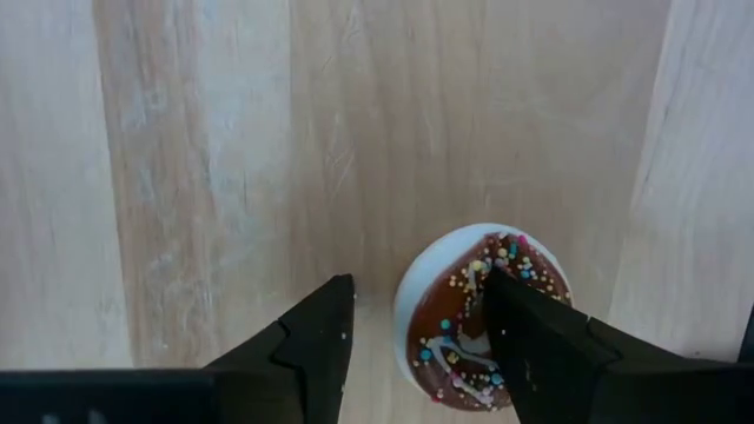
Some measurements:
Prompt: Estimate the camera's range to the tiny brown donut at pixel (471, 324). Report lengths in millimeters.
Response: The depth is 96 mm.

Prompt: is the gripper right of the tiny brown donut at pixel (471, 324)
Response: no

